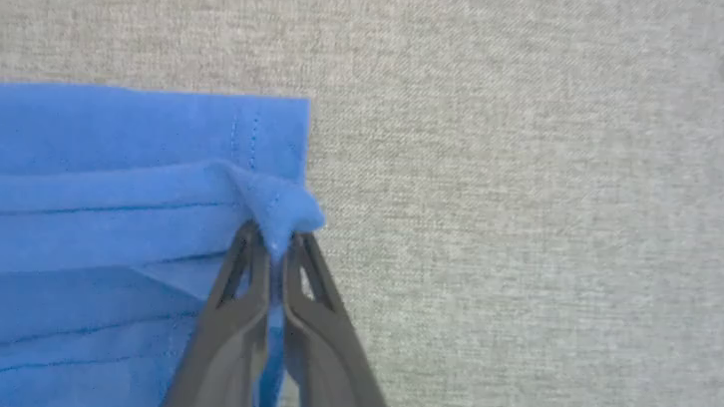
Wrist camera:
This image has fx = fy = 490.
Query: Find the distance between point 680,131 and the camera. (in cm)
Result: 15.8
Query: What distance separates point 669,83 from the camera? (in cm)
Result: 15.8
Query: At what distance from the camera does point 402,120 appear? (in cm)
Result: 14.0
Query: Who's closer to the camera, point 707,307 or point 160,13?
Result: point 160,13
